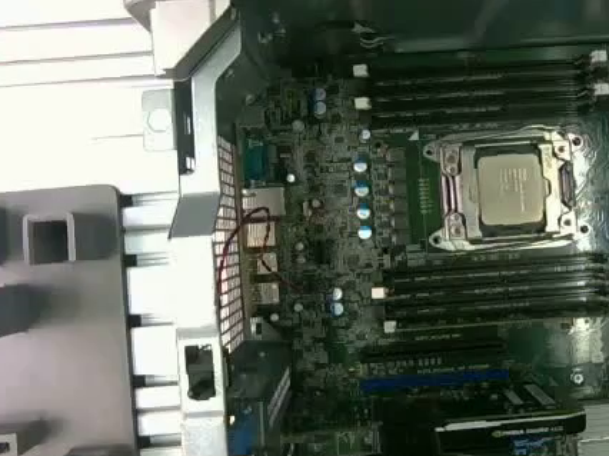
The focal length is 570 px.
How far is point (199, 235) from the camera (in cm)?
20.5
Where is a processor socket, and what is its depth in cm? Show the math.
Pixel: (506, 180)
Edges: (441, 192), (574, 185)
Apparent size = sqrt((574 - 441)**2 + (192 - 185)**2) = 133 px
Physical size ~ 8.4 cm
Depth = focal length * physical size / apparent size = 570 * 8.4 / 133 = 36.0 cm
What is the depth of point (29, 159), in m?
0.37
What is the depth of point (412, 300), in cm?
35.2
